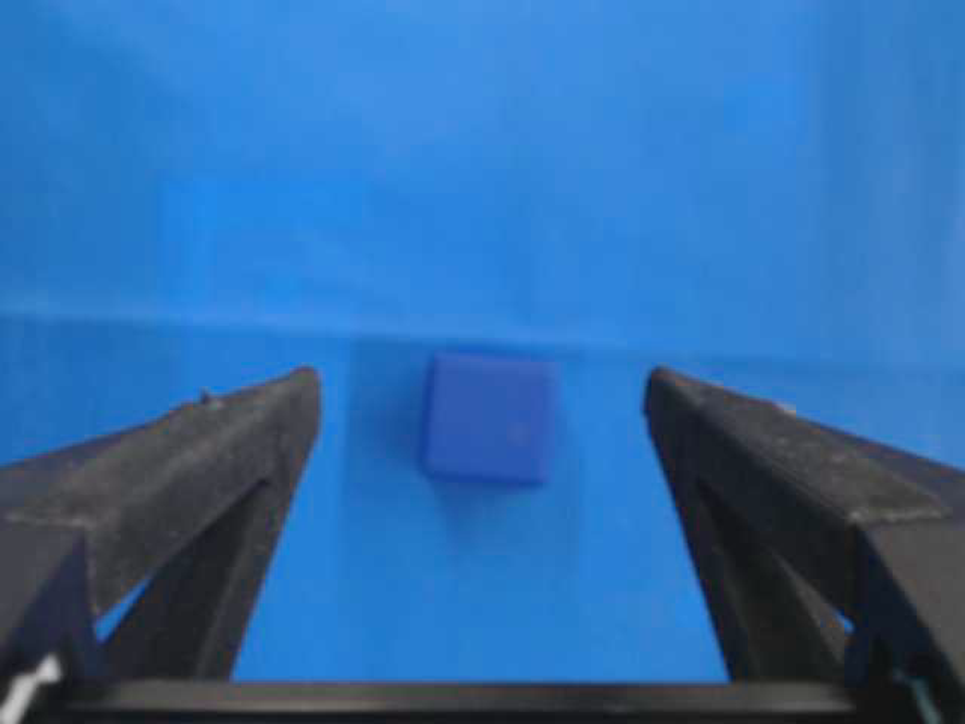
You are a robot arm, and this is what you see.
The true width of the blue block is 1.6 in.
The distance between the camera and the blue block comes out to 11.4 in.
